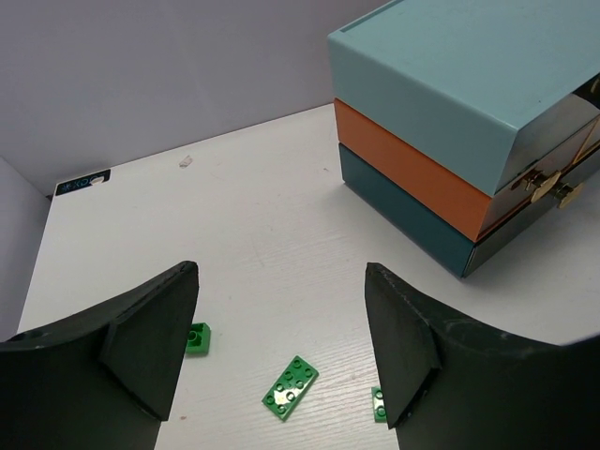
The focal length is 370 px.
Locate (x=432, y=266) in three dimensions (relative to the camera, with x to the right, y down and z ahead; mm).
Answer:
(179, 49, 471)

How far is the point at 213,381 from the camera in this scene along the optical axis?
17.19 inches

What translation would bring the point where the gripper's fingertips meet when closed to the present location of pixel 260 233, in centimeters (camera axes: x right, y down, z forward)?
(-4.4, -0.9, 40.6)

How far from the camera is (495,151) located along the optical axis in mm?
292

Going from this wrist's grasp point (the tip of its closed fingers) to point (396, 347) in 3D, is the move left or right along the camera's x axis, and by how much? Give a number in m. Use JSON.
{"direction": "right", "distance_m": 0.034}

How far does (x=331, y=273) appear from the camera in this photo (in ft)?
1.618

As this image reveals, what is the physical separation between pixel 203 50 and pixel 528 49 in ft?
1.516

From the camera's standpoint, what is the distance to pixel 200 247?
56.2 cm

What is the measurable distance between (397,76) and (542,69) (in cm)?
11.7

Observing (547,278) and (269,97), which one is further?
(269,97)

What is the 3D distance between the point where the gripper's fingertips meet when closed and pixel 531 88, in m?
0.275

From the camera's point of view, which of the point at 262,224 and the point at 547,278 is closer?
the point at 547,278

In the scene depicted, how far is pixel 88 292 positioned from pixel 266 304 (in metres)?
0.281

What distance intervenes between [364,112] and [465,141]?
13.7 centimetres

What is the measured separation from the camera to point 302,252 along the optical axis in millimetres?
522

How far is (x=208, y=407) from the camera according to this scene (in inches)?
16.52

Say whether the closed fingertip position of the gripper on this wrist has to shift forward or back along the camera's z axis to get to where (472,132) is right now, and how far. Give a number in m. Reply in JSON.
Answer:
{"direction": "forward", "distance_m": 0.153}

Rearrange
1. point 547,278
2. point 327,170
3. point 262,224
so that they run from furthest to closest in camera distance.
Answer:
1. point 327,170
2. point 262,224
3. point 547,278

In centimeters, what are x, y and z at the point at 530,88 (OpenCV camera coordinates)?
(19.1, -11.2, 29.2)

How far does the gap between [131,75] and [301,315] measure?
0.473 m

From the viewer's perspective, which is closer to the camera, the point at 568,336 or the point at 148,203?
the point at 568,336

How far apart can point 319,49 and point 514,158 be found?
44.1cm

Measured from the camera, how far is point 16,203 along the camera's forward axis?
0.660 metres

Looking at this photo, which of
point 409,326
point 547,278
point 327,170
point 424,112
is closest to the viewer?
point 409,326

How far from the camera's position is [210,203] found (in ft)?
2.011

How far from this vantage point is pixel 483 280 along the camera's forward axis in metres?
0.447

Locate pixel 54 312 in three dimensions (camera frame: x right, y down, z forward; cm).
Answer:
(-35.3, 12.5, 54.0)
